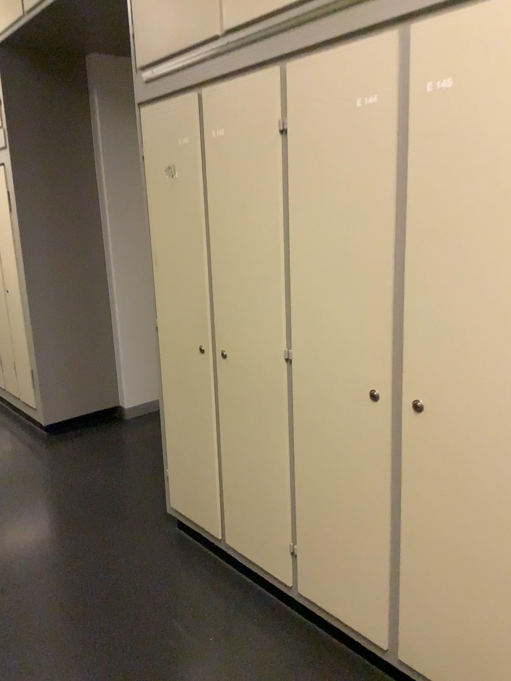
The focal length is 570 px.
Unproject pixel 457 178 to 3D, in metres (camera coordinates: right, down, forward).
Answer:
(0.45, -0.34, 1.25)

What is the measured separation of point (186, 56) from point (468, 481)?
160 cm

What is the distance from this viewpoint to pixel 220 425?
216 cm

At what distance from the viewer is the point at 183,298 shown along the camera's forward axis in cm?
217

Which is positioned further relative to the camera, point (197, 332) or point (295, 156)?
point (197, 332)

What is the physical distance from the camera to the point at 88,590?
218cm

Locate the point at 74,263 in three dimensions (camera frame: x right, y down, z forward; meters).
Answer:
(-1.20, -0.46, 3.77)

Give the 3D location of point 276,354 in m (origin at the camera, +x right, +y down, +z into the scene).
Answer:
(0.07, 0.07, 1.83)

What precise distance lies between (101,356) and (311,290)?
2678 mm

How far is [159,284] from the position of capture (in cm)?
219

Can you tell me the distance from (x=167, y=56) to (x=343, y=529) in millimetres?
1704

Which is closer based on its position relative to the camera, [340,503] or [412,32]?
[412,32]

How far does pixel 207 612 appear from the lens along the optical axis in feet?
6.70

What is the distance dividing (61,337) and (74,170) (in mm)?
1097

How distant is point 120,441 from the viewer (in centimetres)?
361

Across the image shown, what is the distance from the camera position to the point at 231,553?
7.42 ft

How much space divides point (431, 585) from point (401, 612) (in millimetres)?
166

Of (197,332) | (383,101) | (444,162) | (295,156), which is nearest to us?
(444,162)

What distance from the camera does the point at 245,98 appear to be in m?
1.74

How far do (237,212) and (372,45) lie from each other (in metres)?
0.67

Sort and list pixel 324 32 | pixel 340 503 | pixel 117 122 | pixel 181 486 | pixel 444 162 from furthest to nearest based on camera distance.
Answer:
pixel 117 122
pixel 181 486
pixel 340 503
pixel 324 32
pixel 444 162

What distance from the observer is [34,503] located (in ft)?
9.37

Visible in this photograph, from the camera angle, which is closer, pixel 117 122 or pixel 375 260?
pixel 375 260
